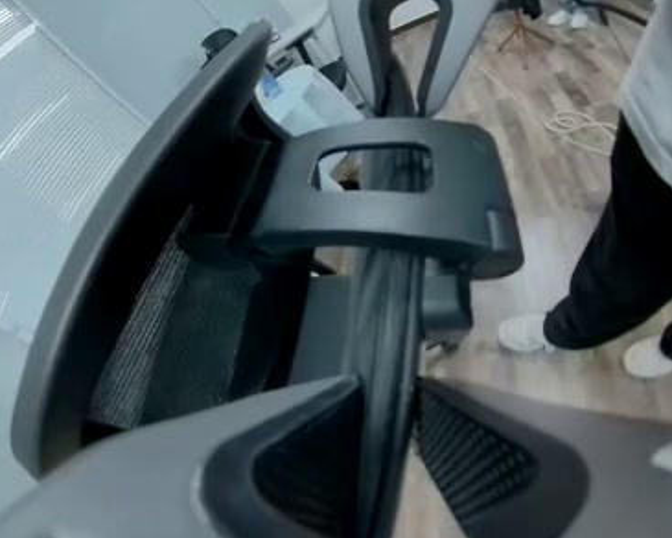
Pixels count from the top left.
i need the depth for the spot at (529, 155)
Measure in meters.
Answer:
1.098 m.
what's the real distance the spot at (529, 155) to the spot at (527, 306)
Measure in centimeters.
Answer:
77.3 cm.
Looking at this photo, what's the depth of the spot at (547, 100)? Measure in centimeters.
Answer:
113.4 cm.
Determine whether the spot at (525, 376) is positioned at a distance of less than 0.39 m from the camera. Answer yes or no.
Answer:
No.
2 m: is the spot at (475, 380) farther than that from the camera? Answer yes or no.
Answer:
No.
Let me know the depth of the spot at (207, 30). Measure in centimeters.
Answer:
160.7 cm.
